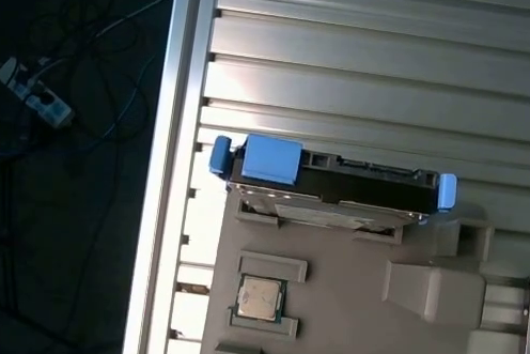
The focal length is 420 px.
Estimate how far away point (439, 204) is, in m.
0.20
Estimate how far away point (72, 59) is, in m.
1.18
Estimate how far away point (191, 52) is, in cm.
36.7
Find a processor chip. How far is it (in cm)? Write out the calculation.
Pixel: (260, 294)
Endpoints: (237, 295), (281, 301)
Apparent size = √((281 − 237)² + (301 − 295)²) = 44 px
Actual size ≈ 3.5 cm
Depth = focal length × actual size ÷ apparent size = 420 × 3.5 ÷ 44 = 33.4 cm
